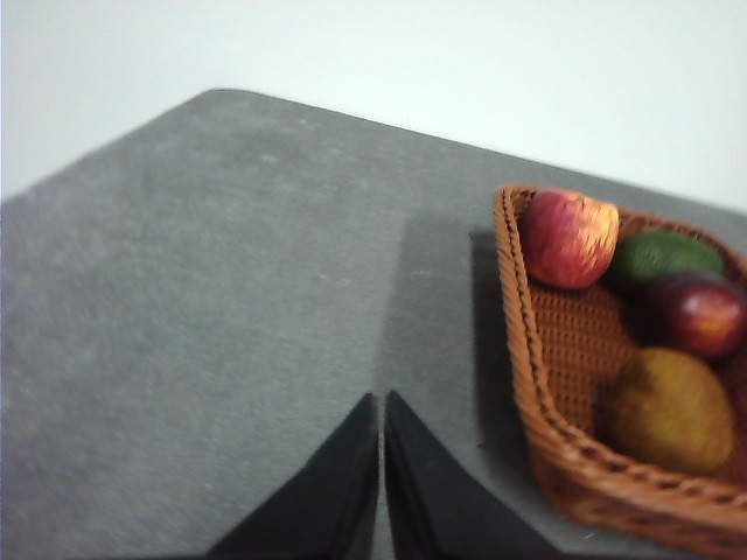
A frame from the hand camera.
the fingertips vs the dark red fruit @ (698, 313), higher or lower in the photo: lower
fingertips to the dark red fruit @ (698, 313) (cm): 29
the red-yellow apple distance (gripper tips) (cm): 29
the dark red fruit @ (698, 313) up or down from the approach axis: down
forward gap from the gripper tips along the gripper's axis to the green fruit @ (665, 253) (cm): 27
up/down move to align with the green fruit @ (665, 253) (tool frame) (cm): down: 5
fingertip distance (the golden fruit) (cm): 19
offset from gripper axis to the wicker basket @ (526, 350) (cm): right: 7, down: 5
